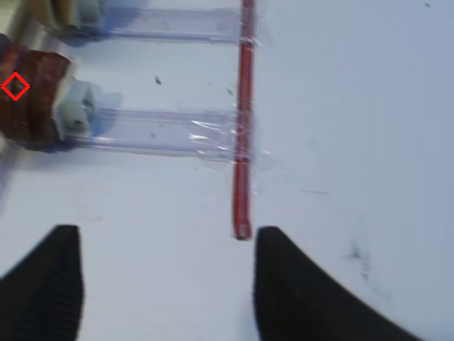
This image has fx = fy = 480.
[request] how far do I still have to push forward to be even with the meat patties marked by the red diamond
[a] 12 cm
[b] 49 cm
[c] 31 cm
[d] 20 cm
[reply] [d]
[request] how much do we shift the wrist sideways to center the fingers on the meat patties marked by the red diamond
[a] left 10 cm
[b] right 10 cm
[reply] [a]
